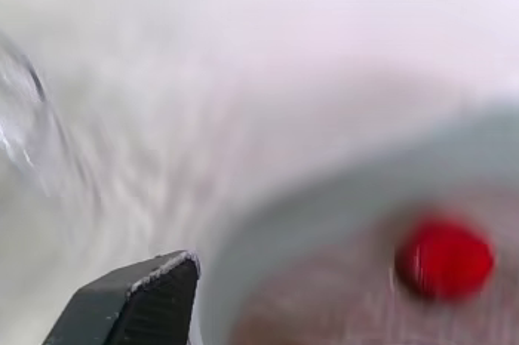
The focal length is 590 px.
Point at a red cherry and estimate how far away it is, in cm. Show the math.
Position in the image: (445, 261)
Endpoints: (408, 235), (480, 287)
Apparent span = sqrt((480 - 408)**2 + (287 - 235)**2) = 89 px
True span ~ 3.1 cm
Distance = focal length * true span / apparent span = 590 * 3.1 / 89 = 20.6 cm
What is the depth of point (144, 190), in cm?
24.8
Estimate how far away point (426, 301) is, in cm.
21.8
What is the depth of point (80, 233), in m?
0.242
